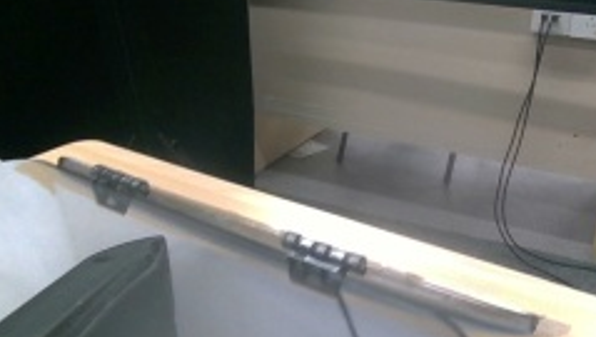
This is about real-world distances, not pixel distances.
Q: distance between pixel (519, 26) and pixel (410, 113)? 38 centimetres
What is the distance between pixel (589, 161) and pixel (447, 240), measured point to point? 46 centimetres
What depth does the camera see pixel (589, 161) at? 122 centimetres
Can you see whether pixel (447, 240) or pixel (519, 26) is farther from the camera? pixel (447, 240)
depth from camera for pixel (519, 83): 124 centimetres
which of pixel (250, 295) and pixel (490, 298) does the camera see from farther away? pixel (490, 298)
